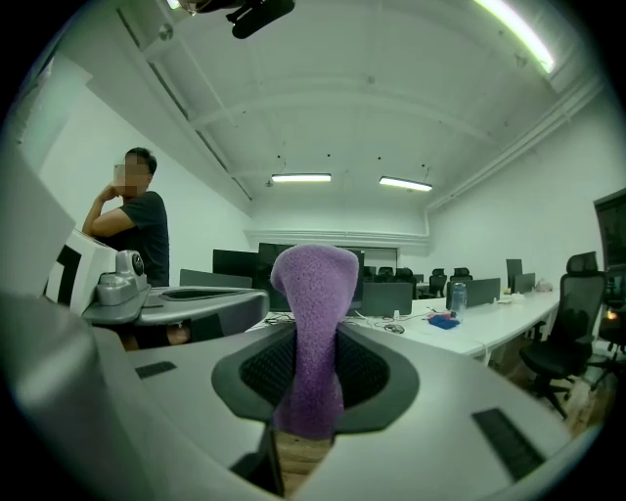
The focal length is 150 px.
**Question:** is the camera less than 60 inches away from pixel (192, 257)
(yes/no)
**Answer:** No

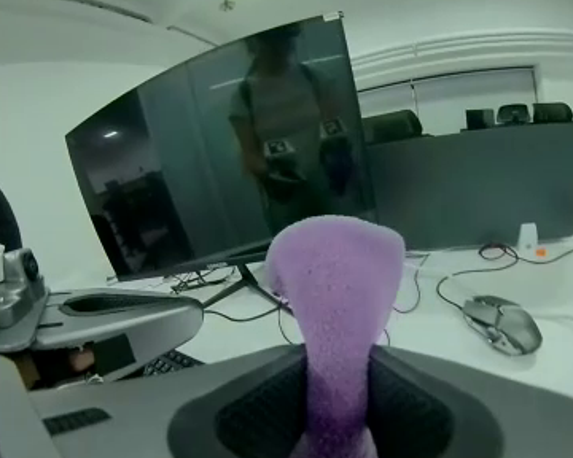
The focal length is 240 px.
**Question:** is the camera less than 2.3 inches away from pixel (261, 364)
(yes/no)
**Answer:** No

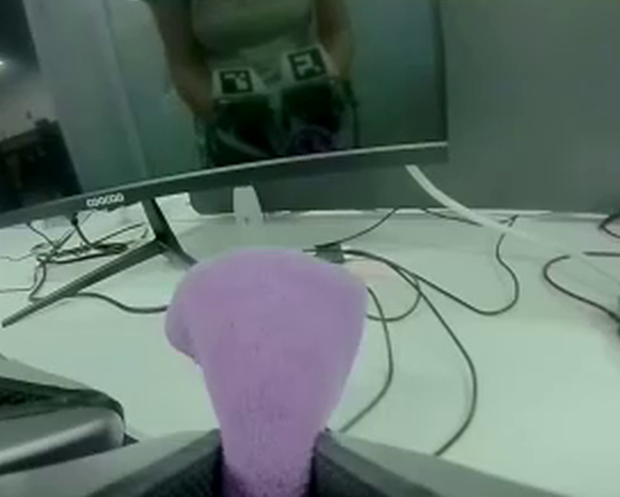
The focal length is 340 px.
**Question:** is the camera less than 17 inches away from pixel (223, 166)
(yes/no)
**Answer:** Yes

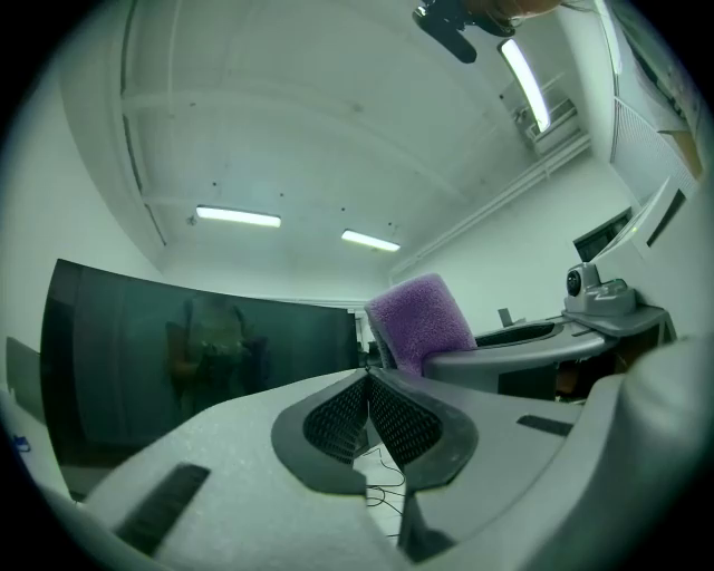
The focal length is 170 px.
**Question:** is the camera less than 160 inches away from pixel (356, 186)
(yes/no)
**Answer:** Yes

